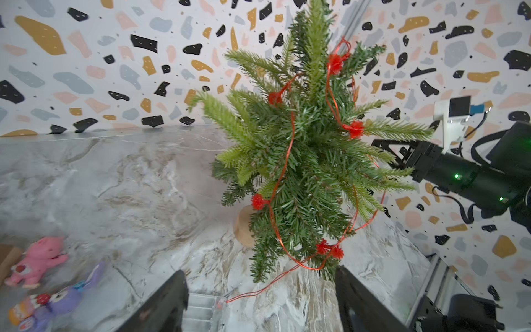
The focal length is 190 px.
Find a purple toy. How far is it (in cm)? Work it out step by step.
Location: (63, 302)
Opposite edges: (58, 292), (72, 311)
Size in the image = sqrt((72 - 58)**2 + (311 - 292)**2) = 24 px
Actual size ~ 3.1 cm
Depth = focal length * actual size / size in the image = 190 * 3.1 / 24 = 24.5 cm
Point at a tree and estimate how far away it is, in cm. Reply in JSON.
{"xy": [262, 122], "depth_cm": 22.4}
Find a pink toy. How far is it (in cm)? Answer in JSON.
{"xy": [43, 254], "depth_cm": 26.9}
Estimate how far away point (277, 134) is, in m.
0.218
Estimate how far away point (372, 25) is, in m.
0.672
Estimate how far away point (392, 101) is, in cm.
67.0
